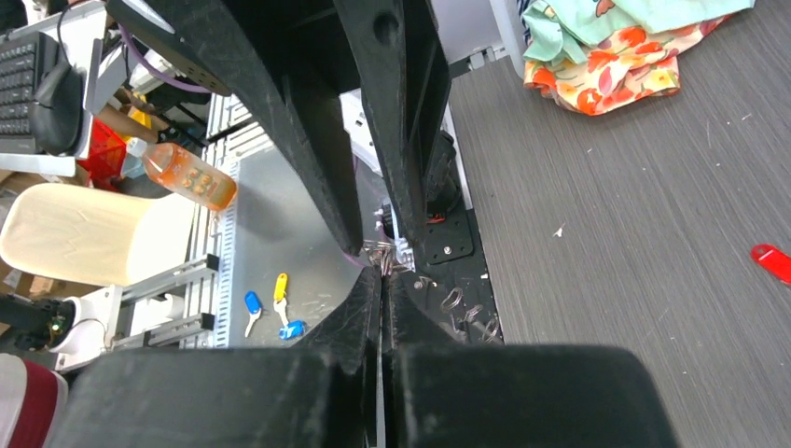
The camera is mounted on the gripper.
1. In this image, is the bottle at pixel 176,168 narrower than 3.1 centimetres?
nope
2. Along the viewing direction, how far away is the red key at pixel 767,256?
40.9 centimetres
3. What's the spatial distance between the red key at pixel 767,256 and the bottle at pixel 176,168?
83.7 centimetres
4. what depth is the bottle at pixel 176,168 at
71.5 centimetres
